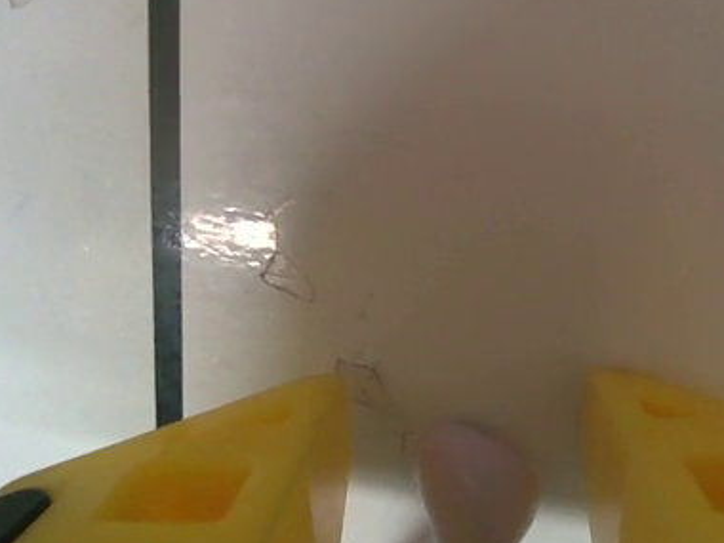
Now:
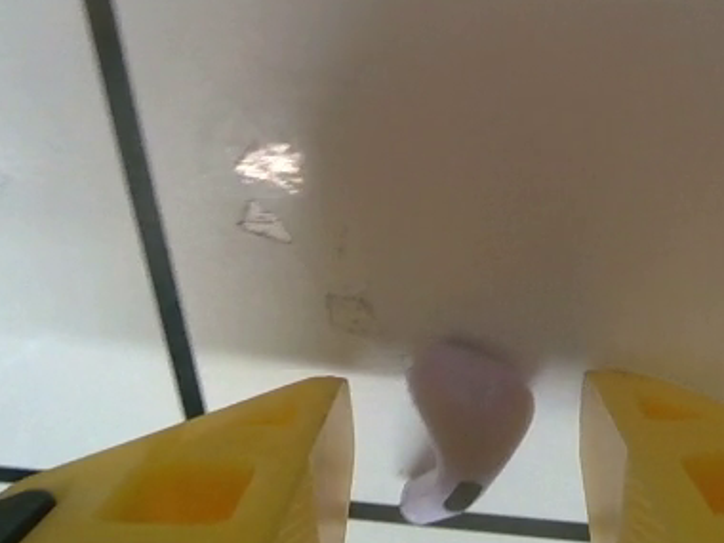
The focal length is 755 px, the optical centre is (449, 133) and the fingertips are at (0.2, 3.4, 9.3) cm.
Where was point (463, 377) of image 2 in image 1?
[469, 455]
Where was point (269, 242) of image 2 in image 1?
[288, 298]
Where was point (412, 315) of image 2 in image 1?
[423, 392]
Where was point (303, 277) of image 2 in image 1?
[318, 338]
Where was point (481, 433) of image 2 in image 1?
[483, 517]
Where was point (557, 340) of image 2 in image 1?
[569, 433]
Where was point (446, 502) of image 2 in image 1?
out of view
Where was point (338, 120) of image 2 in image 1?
[380, 180]
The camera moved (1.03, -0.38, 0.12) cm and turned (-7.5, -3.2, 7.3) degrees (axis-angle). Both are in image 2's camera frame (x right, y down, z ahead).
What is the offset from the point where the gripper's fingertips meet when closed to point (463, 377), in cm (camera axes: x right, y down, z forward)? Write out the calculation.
In image 1: (469, 455)
Lens distortion: small
With the camera's turn undone = (469, 455) rotated by (7.5, 3.2, -7.3) degrees = (542, 338)
Parallax in x = 542 - 463 = 79 px
Pixels from centre = 542 - 449 = 93 px
Depth = (focal length * move right - pixels from centre * move ahead) / parallax = (755 * 1.03 - 93 * 0.12) / 79 = (777.65 - 11.16) / 79 = 766.49 / 79 = 9.7 cm
Right of the camera = (x - centre x) * depth / focal length = (463 - 449) * 9.7 / 755 = 0.2 cm
Down from the camera = (y - centre y) * depth / focal length = (377 - 133) * 9.7 / 755 = 3.1 cm
From the fingertips = (right, down, depth) - fingertips = (0.2, 3.1, 9.7) - (0.2, 3.4, 9.3) = (0.0, -0.3, 0.4) cm
Is that point where the fingertips would close? yes
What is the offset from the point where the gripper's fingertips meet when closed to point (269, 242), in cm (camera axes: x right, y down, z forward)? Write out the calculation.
In image 1: (288, 298)
Lens distortion: small
With the camera's turn undone = (288, 298) rotated by (7.5, 3.2, -7.3) degrees = (350, 212)
Parallax in x = 350 - 269 = 81 px
Pixels from centre = 350 - 449 = -99 px
Depth = (focal length * move right - pixels from centre * move ahead) / parallax = (755 * 1.03 - (-99) * 0.12) / 81 = (777.65 - (-11.88)) / 81 = 789.53 / 81 = 9.7 cm
Right of the camera = (x - centre x) * depth / focal length = (269 - 449) * 9.7 / 755 = -2.3 cm
Down from the camera = (y - centre y) * depth / focal length = (242 - 133) * 9.7 / 755 = 1.4 cm
From the fingertips = (right, down, depth) - fingertips = (-2.3, 1.4, 9.7) - (0.2, 3.4, 9.3) = (-2.5, -2.0, 0.4) cm
Is that point where the fingertips would close? maybe
